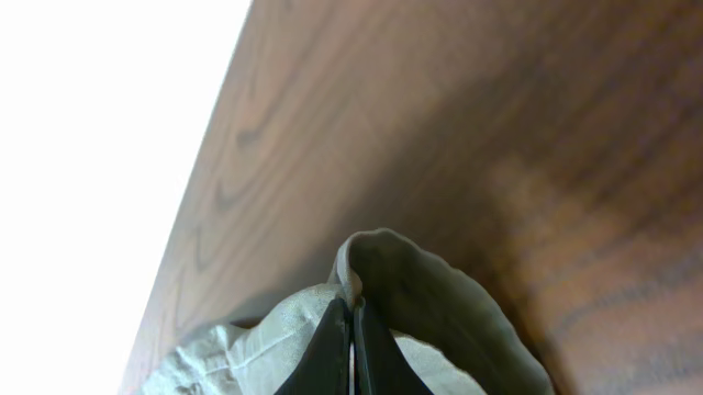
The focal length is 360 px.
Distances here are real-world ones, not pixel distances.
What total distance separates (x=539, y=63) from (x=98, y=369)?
2.937 ft

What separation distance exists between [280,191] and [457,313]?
0.159 metres

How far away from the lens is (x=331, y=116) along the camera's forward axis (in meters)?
0.216

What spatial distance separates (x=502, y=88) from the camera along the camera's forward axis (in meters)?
0.138

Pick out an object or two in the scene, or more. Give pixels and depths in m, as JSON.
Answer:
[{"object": "shorts", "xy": [427, 296], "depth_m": 0.148}]

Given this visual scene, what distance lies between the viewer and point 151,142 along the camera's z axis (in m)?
0.355

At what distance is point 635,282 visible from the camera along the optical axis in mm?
109

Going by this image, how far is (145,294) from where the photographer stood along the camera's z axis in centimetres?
56.8

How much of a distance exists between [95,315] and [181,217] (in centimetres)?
27.6

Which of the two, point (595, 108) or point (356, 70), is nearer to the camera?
point (595, 108)

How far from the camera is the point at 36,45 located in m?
0.252

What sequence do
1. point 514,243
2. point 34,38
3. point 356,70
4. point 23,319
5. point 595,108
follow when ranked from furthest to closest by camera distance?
point 23,319, point 34,38, point 356,70, point 514,243, point 595,108

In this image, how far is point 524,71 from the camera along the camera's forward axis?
132 millimetres

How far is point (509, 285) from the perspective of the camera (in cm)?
13.9

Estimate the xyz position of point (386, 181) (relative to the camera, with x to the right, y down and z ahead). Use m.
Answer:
(0.020, -0.007, 0.185)

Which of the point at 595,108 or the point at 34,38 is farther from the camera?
the point at 34,38

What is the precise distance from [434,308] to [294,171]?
13.9 cm

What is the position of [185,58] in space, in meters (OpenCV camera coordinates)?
(-0.141, -0.118, 0.305)
